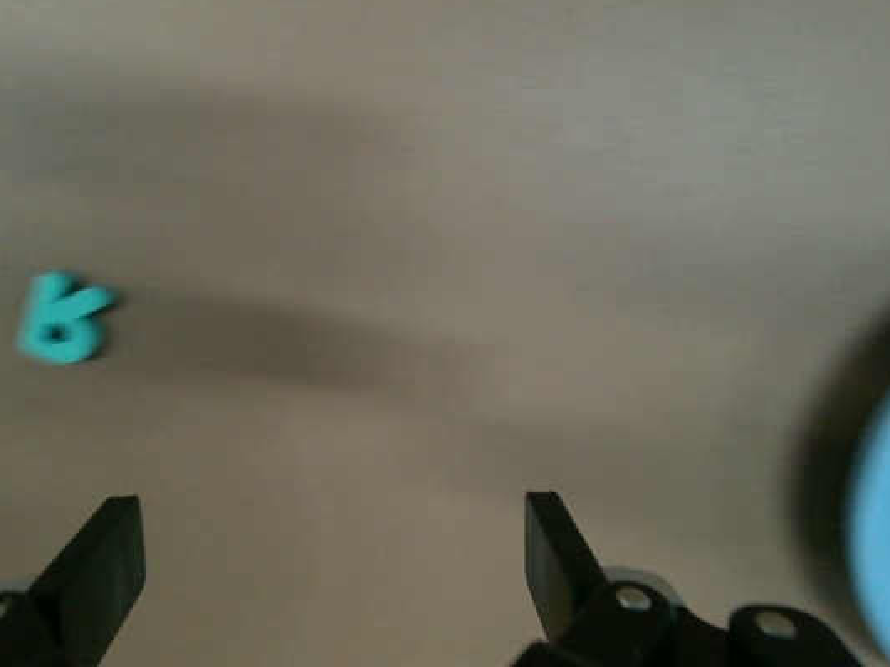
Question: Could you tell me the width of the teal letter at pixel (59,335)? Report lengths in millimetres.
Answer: 29 millimetres

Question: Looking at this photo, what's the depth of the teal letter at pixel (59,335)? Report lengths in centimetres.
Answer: 25.5 centimetres or so.

